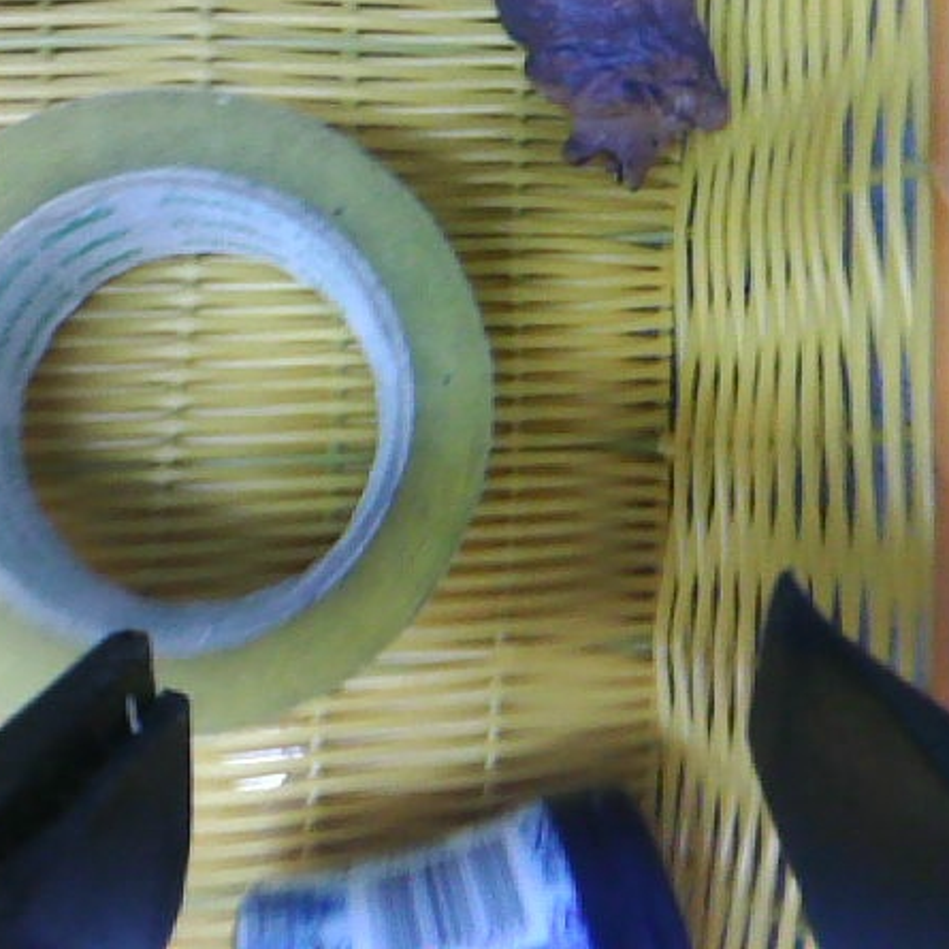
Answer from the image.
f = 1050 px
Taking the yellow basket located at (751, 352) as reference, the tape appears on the left side in the photo.
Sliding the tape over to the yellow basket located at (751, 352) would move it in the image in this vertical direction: down.
